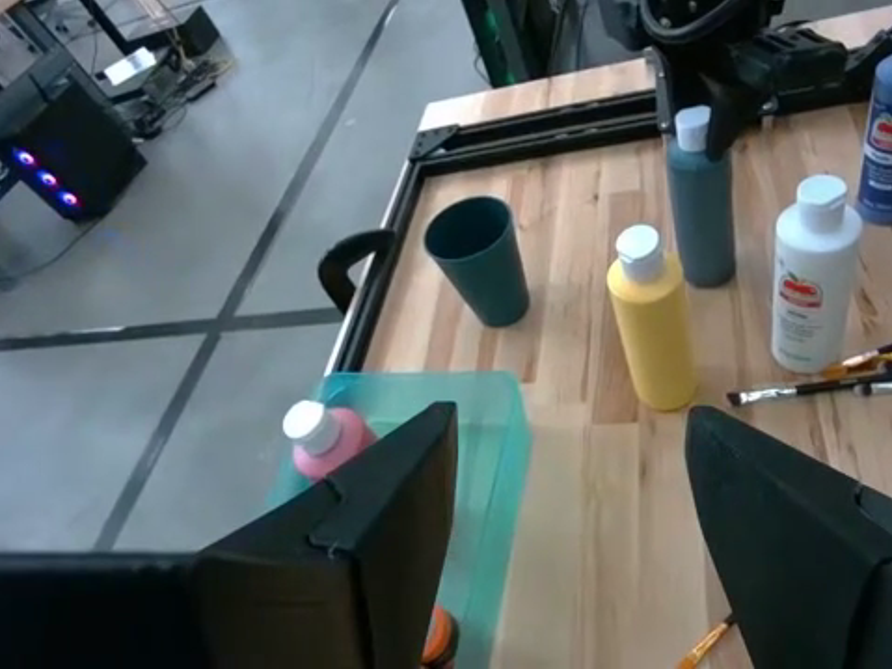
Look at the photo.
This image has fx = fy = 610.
Do you know how far the fingertips are from the green tray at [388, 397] in centimetres? No need to be exact.
Answer:
43 cm
The grey paint bottle on the left side of the tool?
Answer:
no
left/right distance from the fingertips to the dark cup
I need it in centimetres. No need to be exact.
Answer:
left: 4 cm
